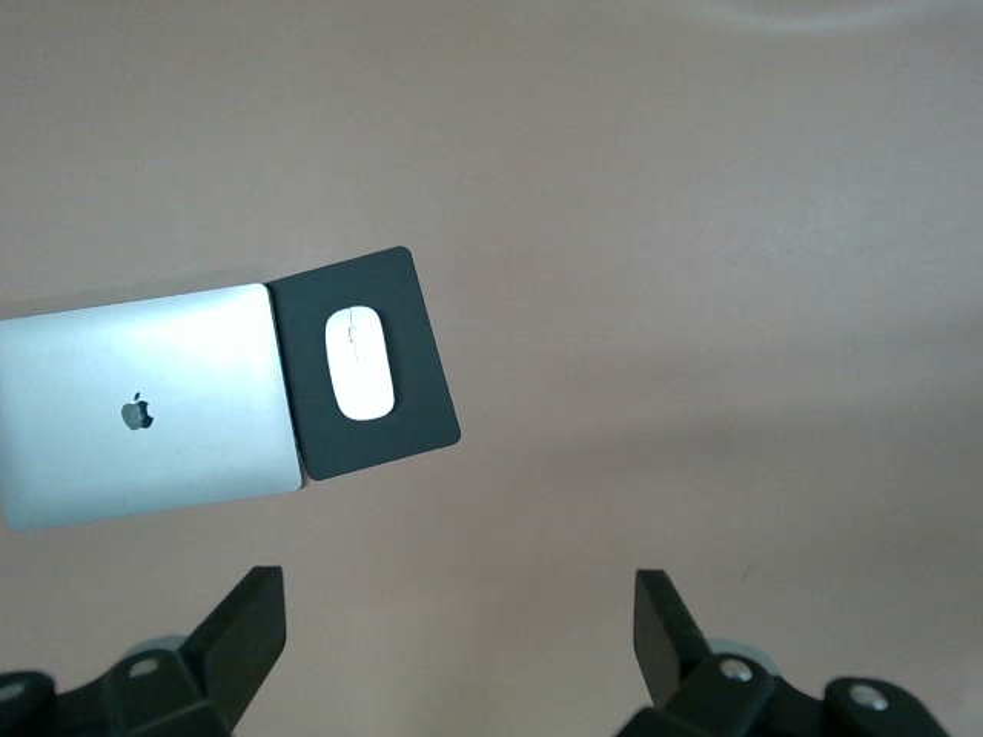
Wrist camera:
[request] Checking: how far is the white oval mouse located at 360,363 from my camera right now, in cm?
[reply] approx. 58.8 centimeters
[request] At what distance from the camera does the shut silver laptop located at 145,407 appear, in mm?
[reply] approx. 586 millimeters
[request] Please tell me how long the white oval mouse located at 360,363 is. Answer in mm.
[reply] approx. 112 millimeters
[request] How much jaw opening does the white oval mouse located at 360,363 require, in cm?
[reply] approx. 6.0 centimeters
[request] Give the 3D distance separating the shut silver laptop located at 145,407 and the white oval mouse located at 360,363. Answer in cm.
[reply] approx. 21.8 centimeters
